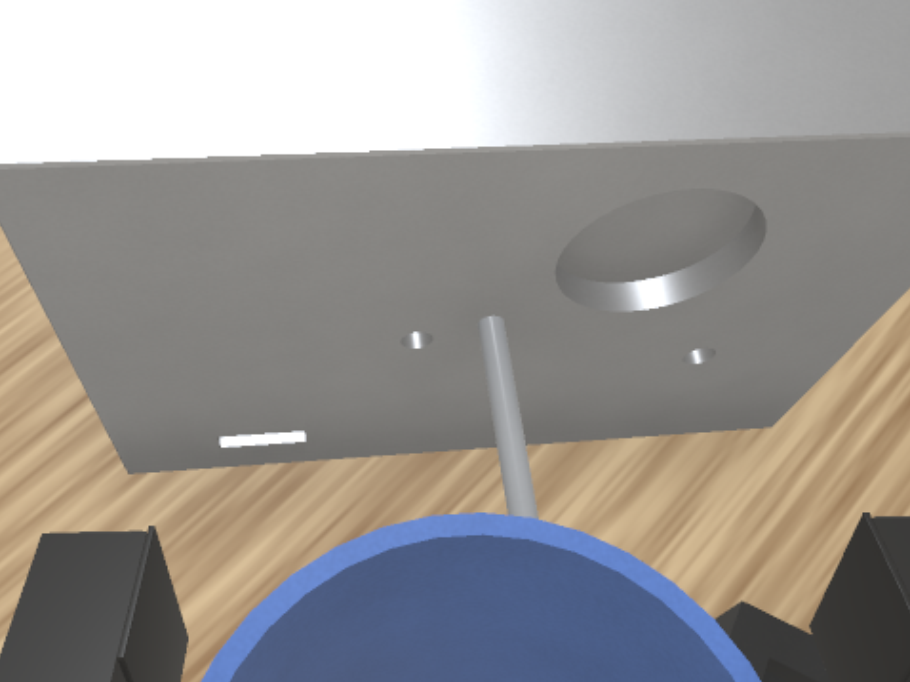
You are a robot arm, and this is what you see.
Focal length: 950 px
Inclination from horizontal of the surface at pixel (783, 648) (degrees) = 0°
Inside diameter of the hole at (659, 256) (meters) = 0.036 m
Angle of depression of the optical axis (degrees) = 59°
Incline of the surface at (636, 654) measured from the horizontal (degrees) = 83°
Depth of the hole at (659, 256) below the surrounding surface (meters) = 0.006 m
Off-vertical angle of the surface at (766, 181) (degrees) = 0°
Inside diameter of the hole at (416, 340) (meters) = 0.006 m
